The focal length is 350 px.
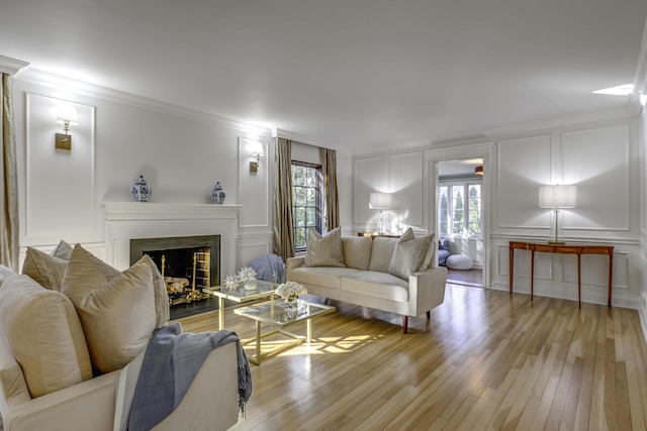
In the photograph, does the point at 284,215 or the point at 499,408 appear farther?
the point at 284,215

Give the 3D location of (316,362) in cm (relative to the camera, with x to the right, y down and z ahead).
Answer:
(-5, 118, 277)

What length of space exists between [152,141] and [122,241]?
1.23 metres

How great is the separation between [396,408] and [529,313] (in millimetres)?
2819

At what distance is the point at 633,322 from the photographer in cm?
377

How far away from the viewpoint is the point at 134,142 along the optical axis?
3982 millimetres

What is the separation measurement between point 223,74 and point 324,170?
3.34 m

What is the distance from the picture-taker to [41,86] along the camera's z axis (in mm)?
3311

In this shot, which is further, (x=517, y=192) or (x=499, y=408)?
(x=517, y=192)

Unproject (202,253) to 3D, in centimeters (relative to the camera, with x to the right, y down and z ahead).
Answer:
(-159, 51, 459)

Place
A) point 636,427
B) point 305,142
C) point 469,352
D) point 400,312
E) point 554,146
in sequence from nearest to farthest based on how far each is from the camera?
1. point 636,427
2. point 469,352
3. point 400,312
4. point 554,146
5. point 305,142

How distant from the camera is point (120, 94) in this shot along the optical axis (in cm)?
382

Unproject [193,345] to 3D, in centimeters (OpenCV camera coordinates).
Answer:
(-54, 54, 145)

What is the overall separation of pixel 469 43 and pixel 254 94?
2.24 meters

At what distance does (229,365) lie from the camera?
5.04ft

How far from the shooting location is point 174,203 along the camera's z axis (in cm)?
418

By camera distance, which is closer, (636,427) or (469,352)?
(636,427)

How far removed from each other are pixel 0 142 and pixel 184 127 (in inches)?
71.7

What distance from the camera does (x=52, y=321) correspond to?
1.16m

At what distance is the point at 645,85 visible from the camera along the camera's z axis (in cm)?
312

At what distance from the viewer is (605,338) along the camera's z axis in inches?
130

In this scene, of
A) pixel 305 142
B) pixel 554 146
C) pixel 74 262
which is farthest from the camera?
pixel 305 142

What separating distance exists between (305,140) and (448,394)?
4632mm
